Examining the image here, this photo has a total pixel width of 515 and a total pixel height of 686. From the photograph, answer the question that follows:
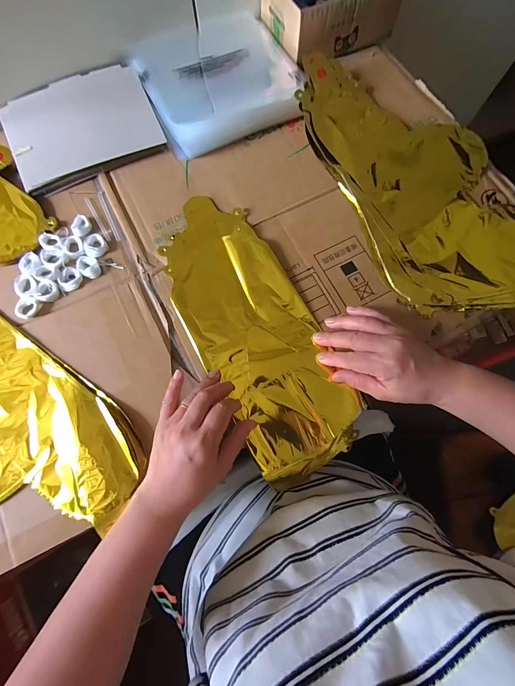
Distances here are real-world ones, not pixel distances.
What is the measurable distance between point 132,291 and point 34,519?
10.74 inches

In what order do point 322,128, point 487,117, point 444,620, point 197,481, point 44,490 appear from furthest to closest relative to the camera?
point 487,117, point 322,128, point 44,490, point 197,481, point 444,620

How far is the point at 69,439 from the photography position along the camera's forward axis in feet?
1.058

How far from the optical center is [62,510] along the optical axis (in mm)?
303

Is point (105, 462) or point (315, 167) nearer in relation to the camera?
point (105, 462)

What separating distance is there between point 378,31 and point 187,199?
1.421 feet

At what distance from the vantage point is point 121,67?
0.459 m

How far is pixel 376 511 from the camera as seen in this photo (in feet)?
1.130

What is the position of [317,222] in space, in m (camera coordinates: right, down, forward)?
(0.082, -0.165, 0.399)

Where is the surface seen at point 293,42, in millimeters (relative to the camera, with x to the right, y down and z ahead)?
(56, -463, 446)

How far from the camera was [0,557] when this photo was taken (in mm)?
300

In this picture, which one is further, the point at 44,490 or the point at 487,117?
the point at 487,117

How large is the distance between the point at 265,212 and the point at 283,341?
7.43 inches

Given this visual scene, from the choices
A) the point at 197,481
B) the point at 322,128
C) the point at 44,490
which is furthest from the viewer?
the point at 322,128

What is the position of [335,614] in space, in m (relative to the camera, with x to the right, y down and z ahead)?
(0.055, 0.192, 0.205)

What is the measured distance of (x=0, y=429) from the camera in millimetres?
327

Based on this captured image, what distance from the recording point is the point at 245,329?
1.185 feet

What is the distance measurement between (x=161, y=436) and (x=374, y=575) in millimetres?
214

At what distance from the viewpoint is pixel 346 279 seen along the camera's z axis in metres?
0.380

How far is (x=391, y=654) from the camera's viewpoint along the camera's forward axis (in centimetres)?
17.9

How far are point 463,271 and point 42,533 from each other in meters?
0.581

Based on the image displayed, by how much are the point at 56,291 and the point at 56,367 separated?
0.330 feet

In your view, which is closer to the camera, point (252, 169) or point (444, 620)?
point (444, 620)
